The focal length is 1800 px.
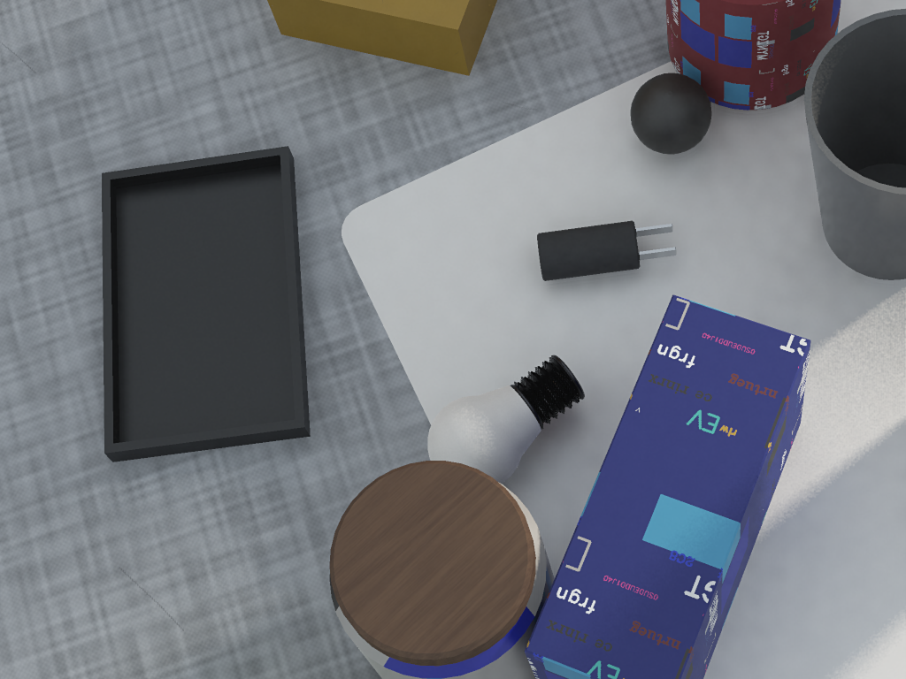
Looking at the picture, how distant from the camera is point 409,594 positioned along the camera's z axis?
0.71 metres

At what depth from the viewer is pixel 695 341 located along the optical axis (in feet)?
2.46

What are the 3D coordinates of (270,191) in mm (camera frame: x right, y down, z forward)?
(-93, -76, 918)

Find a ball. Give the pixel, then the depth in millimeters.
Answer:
[671,113], 865 millimeters

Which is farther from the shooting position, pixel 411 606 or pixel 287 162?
pixel 287 162

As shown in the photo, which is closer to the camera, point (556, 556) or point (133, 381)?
point (556, 556)

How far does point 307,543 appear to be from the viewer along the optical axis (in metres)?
0.84

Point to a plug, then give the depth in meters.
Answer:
(595, 249), 0.860 meters

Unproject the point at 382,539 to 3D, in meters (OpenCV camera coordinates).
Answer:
(-0.028, 0.081, 0.722)

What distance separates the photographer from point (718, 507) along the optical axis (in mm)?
720

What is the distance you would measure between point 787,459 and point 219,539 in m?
0.27

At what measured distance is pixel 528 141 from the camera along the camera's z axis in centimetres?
91.2

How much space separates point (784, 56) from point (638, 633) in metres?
0.30

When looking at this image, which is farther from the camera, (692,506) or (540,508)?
(540,508)

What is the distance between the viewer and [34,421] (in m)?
0.89

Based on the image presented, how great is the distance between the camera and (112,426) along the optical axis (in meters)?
0.87

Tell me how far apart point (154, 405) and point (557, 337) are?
200 mm

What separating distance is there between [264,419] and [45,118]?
22.0 cm

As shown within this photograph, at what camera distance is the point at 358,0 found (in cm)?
90.7
